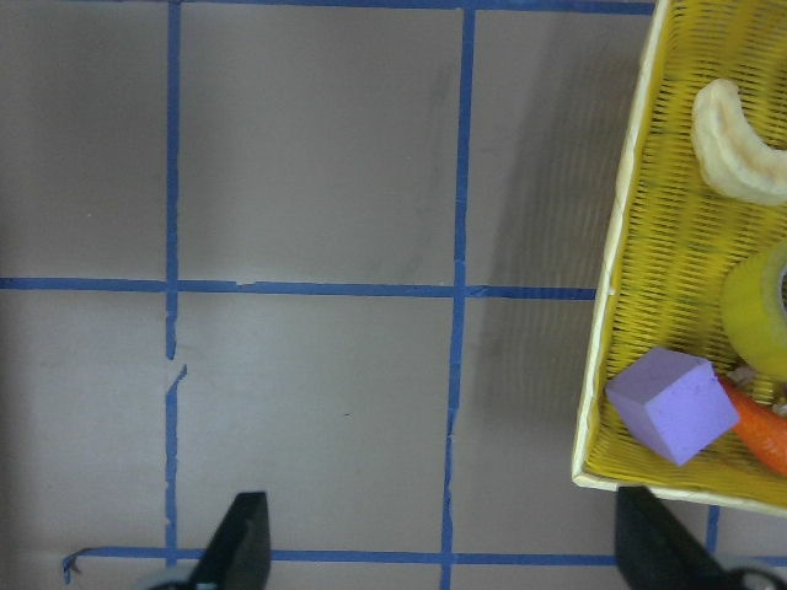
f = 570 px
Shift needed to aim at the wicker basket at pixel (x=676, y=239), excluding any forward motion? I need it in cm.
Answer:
right by 22.5 cm, up by 7.5 cm
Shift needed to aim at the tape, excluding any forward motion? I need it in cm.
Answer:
right by 25.8 cm, up by 3.3 cm
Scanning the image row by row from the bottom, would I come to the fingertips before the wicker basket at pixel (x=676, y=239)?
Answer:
yes
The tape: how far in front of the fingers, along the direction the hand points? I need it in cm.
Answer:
about 27.3 cm
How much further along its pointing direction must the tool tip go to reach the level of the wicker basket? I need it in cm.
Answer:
about 32.8 cm
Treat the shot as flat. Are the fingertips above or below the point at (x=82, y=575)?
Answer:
above
